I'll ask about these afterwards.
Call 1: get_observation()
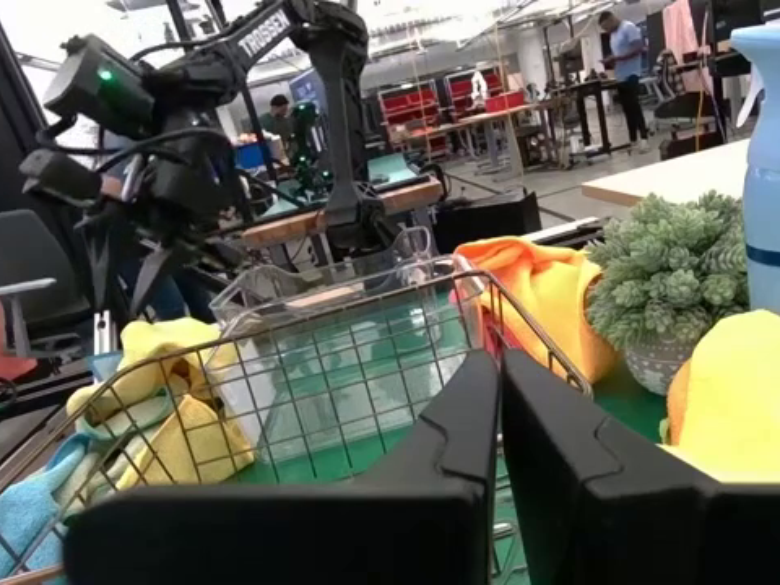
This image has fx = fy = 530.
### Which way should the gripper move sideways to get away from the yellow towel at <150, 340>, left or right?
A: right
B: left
A

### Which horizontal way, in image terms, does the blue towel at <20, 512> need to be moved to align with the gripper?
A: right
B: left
A

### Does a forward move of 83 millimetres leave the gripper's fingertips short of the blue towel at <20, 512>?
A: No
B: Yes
B

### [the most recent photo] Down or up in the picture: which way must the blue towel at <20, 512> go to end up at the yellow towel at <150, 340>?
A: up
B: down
A

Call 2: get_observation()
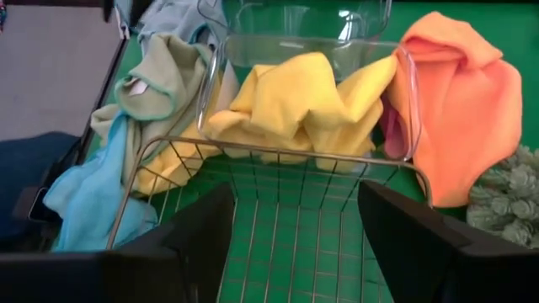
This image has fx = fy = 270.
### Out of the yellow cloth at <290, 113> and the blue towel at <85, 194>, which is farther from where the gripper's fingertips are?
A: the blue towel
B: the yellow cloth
A

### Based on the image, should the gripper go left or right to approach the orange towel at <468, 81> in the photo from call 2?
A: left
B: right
B

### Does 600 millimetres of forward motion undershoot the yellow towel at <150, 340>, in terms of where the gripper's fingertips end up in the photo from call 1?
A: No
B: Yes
A

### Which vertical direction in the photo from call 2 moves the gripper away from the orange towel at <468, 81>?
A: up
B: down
B

